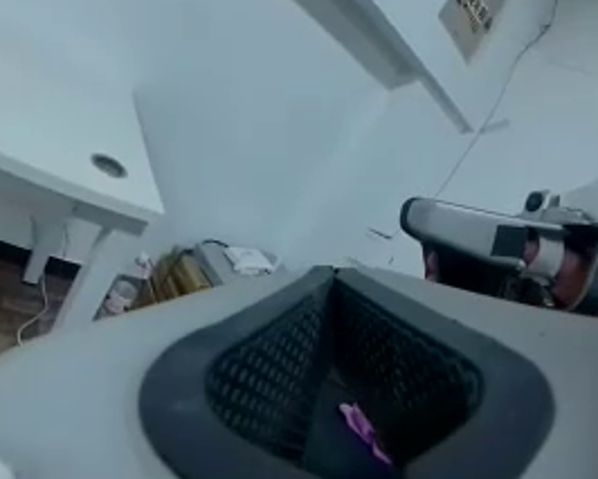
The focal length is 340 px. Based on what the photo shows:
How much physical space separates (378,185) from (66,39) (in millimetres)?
1420

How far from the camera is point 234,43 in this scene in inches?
36.85

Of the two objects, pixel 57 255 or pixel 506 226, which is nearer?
pixel 506 226

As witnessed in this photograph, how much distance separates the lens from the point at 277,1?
2.943 feet

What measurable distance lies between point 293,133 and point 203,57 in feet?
1.555

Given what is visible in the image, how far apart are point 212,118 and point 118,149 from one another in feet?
1.753

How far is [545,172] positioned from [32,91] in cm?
202.6

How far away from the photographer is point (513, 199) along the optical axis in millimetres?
1604

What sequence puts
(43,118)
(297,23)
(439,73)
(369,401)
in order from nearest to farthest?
(369,401), (43,118), (297,23), (439,73)

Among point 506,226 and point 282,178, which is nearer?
point 506,226

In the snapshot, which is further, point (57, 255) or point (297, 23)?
point (57, 255)

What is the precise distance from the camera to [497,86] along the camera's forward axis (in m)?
1.594

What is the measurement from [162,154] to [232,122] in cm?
25.7

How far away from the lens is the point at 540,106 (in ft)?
4.985

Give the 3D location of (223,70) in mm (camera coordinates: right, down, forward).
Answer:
(-251, -516, 980)

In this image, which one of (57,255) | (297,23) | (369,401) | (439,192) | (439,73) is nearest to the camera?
(369,401)

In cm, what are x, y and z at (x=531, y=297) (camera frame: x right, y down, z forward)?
(15.3, 5.0, 21.4)

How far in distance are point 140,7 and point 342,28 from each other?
71.6 cm

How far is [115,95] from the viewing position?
796 mm

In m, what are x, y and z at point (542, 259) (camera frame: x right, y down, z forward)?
(0.150, 0.023, 0.194)

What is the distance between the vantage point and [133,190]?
1.746 ft

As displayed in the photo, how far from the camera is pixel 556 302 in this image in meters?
0.203

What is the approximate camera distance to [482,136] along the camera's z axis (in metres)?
1.714
